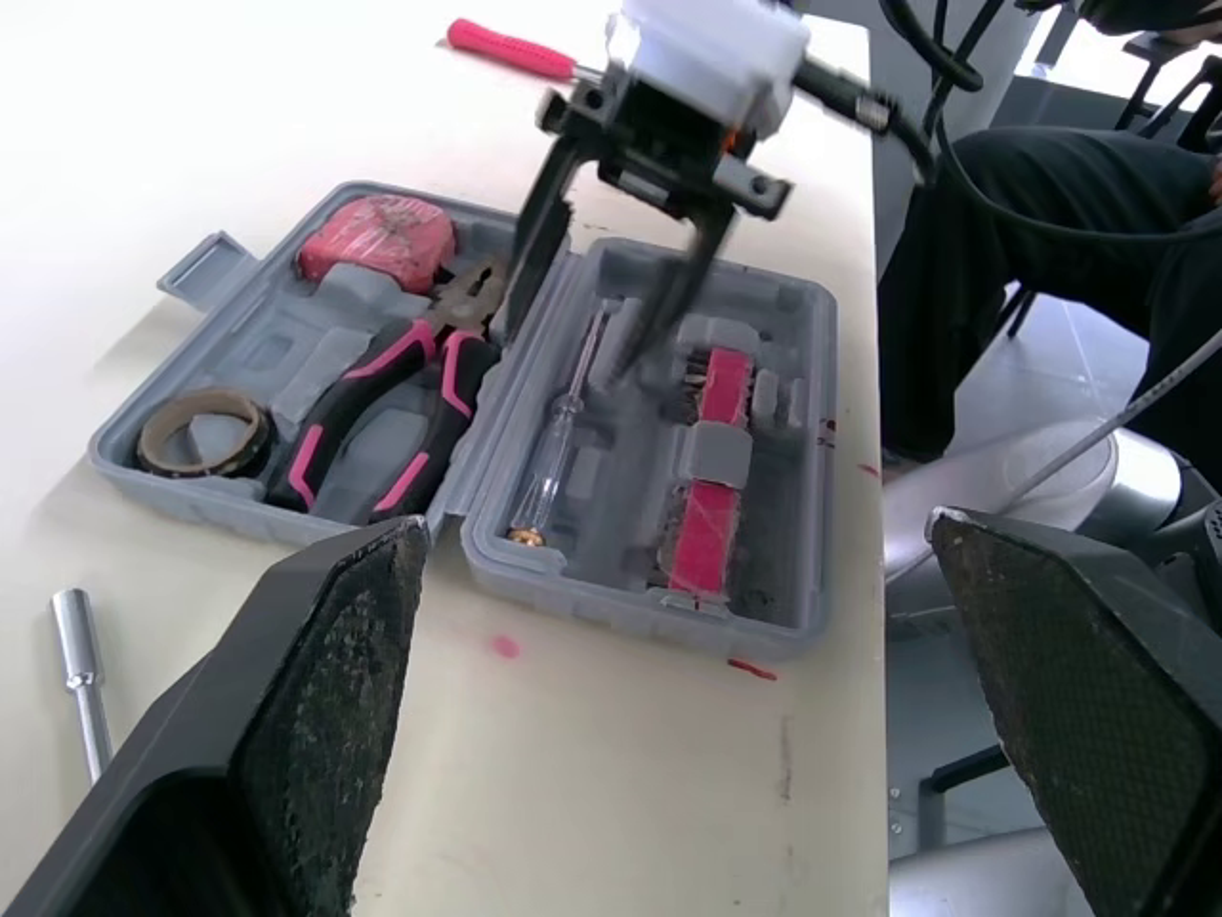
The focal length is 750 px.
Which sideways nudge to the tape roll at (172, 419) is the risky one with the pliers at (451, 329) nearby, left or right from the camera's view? Right
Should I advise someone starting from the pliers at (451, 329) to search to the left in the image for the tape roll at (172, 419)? Yes
